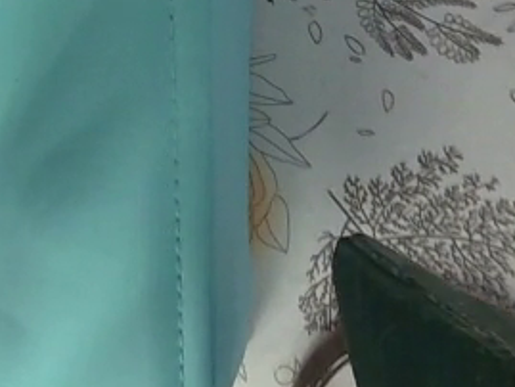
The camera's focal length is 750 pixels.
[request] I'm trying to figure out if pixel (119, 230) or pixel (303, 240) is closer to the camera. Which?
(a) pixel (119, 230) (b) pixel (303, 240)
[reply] a
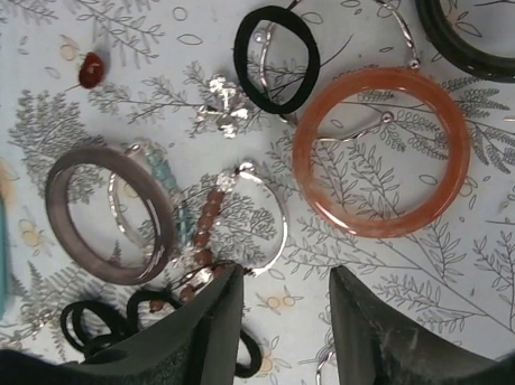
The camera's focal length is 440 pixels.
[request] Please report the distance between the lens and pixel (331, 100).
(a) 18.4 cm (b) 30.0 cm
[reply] a
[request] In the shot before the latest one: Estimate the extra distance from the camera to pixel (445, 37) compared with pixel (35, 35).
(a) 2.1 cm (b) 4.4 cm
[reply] b
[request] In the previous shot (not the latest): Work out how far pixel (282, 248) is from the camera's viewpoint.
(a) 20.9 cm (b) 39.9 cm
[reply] a
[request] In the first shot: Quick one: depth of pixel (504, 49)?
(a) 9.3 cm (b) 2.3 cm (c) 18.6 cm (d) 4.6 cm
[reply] c
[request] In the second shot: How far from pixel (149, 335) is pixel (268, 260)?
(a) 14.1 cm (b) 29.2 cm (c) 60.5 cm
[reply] a
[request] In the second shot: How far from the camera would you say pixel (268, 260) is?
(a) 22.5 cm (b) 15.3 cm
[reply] a
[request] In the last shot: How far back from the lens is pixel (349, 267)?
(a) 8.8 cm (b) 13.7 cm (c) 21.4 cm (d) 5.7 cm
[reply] c
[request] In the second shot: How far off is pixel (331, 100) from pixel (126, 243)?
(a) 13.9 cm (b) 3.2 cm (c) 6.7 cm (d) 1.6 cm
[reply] a
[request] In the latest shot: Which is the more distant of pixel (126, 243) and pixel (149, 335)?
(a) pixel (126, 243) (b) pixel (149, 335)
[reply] a
